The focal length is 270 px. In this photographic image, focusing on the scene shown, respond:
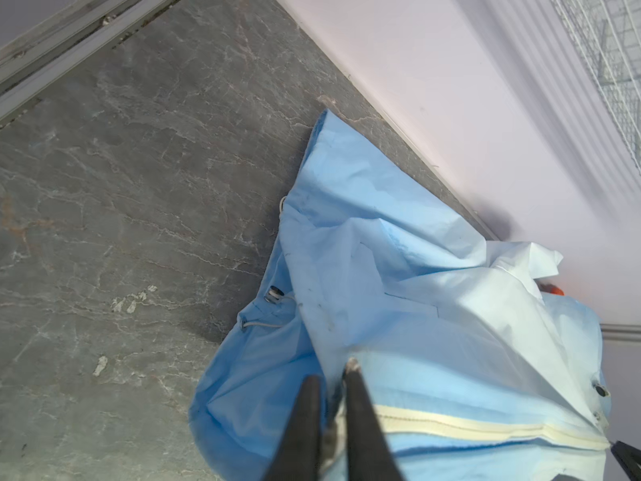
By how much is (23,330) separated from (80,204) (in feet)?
0.332

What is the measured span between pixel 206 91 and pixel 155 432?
0.333 m

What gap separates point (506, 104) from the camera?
1.401ft

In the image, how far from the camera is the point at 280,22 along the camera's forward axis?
1.293 ft

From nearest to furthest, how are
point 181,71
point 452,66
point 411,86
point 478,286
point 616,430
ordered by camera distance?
1. point 181,71
2. point 478,286
3. point 452,66
4. point 411,86
5. point 616,430

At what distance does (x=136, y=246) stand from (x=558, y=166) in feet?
2.103

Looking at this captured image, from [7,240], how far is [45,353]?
0.089m

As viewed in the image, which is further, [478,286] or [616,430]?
[616,430]

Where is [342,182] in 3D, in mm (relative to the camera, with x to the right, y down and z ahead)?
(31, -74, 370)

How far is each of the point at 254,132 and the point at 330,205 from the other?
129mm

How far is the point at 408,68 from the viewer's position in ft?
1.470

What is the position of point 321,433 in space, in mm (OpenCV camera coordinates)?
(0, 46, 70)

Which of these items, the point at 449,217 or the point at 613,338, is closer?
the point at 449,217

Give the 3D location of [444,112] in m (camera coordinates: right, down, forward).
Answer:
(0.225, -0.217, 0.482)

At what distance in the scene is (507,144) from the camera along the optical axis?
1.559 feet

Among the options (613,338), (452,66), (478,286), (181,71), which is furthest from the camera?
(613,338)

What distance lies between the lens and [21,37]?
0.252m

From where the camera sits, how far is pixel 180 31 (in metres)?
0.319

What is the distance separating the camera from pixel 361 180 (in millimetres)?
382

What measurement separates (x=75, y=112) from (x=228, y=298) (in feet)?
0.713

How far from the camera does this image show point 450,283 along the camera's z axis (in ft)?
1.140

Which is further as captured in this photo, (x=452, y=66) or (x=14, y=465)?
(x=452, y=66)

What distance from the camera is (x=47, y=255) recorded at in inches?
9.09
